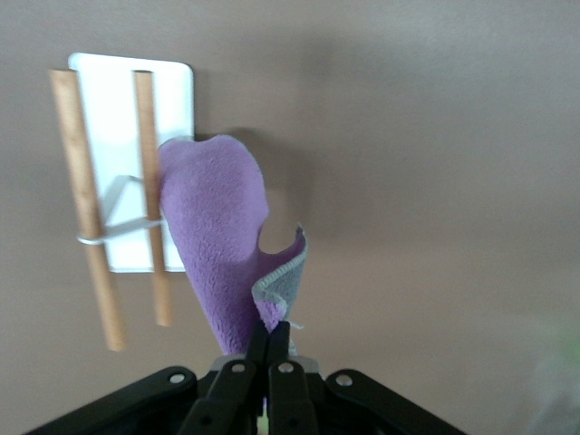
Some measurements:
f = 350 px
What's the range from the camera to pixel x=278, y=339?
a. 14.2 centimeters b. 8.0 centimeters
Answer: a. 14.2 centimeters
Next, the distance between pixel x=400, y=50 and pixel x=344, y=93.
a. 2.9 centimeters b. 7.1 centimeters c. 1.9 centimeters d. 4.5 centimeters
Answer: b. 7.1 centimeters
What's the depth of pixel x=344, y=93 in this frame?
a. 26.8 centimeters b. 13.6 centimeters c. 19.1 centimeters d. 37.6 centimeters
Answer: d. 37.6 centimeters
